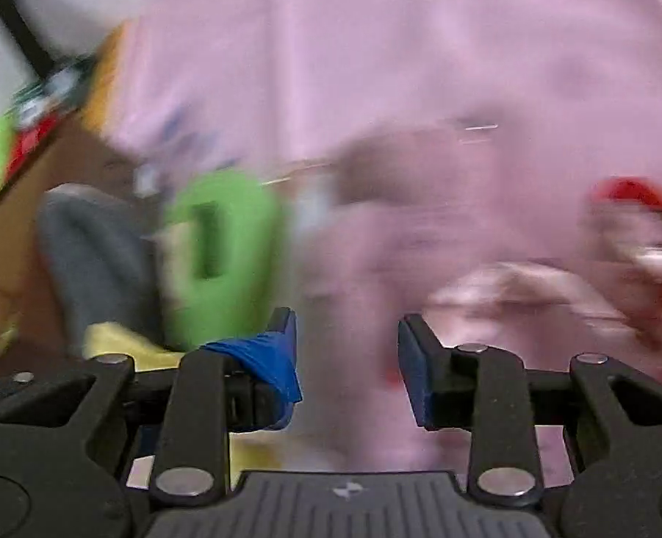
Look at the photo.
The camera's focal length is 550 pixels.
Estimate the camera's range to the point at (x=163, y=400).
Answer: About 9.4 cm.
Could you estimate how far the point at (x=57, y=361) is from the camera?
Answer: About 29.8 cm.
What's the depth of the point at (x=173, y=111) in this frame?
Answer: About 48.9 cm.
